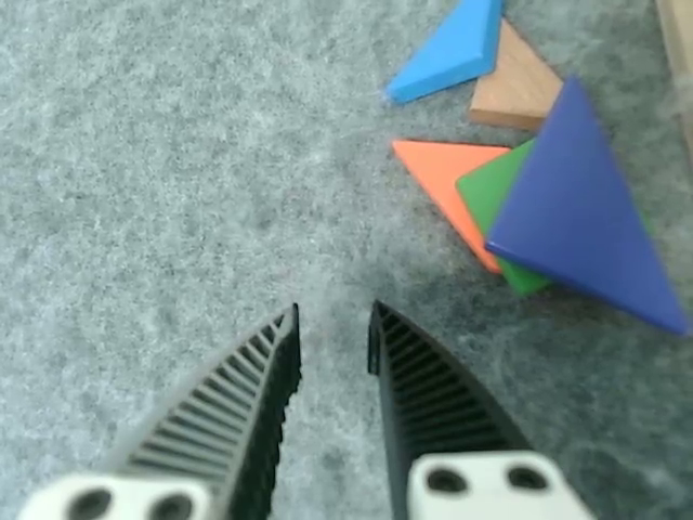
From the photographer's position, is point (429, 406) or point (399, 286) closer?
point (429, 406)

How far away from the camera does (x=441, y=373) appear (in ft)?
0.319

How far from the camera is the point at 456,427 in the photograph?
8.3cm

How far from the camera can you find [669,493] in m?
0.123

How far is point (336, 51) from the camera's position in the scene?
0.554 feet

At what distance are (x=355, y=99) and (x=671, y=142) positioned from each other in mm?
94

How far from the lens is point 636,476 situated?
0.126 m

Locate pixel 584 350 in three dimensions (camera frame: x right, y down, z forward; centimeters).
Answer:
(6.5, 2.4, 13.4)

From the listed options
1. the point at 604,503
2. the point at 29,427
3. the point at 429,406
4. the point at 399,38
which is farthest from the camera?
the point at 29,427

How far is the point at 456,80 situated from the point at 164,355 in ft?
0.439

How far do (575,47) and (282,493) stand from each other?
162 millimetres

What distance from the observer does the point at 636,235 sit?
0.110 metres

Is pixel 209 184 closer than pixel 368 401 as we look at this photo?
No

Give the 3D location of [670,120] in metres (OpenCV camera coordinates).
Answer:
(0.090, -0.040, 0.136)

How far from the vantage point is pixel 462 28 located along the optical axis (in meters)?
0.144

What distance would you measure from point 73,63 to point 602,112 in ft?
0.663

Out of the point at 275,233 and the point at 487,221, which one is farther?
the point at 275,233

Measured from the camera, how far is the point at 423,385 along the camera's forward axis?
95 millimetres

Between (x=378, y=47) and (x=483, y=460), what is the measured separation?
0.138m

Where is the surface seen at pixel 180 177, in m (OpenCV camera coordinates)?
(-0.062, -0.032, 0.182)

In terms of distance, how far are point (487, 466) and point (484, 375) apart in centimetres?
7.4

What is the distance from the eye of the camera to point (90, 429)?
0.178 m

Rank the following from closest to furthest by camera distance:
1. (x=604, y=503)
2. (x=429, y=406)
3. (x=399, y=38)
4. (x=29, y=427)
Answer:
(x=429, y=406) < (x=604, y=503) < (x=399, y=38) < (x=29, y=427)
